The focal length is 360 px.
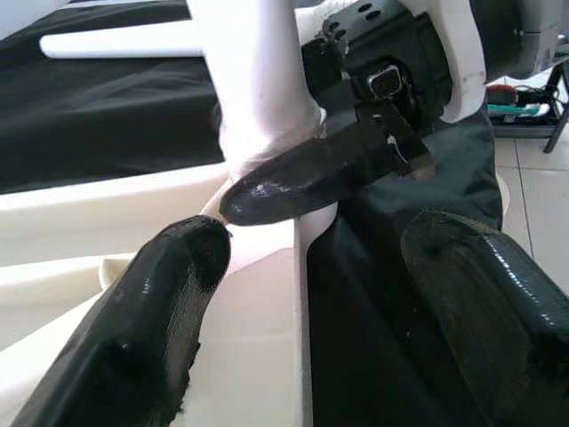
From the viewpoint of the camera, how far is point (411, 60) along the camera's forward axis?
120mm

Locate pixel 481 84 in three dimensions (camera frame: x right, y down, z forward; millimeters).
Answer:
(66, -44, 121)

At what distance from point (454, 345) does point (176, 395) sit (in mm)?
58

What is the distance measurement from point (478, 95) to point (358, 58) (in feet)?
0.141

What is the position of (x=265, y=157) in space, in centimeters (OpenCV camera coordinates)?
(-0.8, -2.3, 14.1)

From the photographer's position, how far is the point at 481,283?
67 millimetres

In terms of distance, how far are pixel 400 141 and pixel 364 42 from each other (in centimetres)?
3.6

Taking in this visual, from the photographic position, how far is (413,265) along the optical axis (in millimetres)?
94

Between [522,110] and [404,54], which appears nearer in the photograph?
[404,54]

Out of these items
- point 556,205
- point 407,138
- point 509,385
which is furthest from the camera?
point 556,205

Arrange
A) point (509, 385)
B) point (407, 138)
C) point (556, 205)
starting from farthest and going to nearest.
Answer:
point (556, 205) → point (407, 138) → point (509, 385)

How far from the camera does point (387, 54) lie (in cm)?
12.1

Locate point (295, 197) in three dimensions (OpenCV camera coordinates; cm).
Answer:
(0.4, -0.6, 13.1)

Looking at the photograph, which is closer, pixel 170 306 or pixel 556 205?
pixel 170 306

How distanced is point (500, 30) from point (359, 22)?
0.045 meters

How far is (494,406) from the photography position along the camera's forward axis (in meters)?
0.067

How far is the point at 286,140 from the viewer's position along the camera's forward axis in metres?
0.141

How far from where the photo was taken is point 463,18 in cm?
11.1

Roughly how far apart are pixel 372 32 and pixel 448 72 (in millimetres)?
29

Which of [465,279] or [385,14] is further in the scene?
[385,14]

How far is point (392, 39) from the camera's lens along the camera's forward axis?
0.119 m

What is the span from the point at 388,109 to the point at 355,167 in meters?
0.023

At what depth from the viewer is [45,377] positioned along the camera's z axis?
6.1 cm
